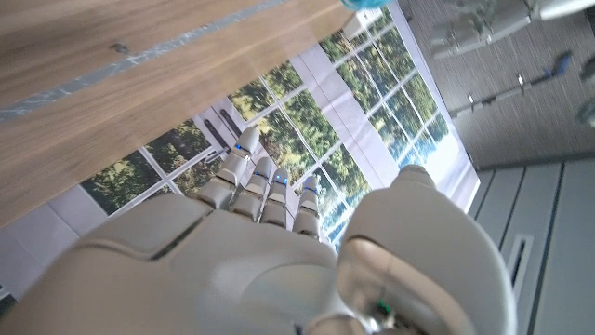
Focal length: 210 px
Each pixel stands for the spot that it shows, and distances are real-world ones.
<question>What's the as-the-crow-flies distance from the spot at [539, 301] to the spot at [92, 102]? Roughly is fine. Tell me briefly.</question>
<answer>179 cm or so.</answer>
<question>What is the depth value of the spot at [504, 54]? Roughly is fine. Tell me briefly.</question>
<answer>The spot at [504, 54] sits about 143 cm away.</answer>
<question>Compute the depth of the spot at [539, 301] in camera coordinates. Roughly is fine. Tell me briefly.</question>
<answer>Depth: 105 cm.</answer>
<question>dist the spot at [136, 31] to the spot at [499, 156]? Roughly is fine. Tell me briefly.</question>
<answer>That's roughly 241 cm.</answer>
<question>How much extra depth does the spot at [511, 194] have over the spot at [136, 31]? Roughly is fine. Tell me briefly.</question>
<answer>Roughly 136 cm.</answer>
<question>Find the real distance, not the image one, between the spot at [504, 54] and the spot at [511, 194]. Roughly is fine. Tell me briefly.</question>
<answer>About 94 cm.</answer>
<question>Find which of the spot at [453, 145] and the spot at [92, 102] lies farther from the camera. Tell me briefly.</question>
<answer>the spot at [453, 145]</answer>
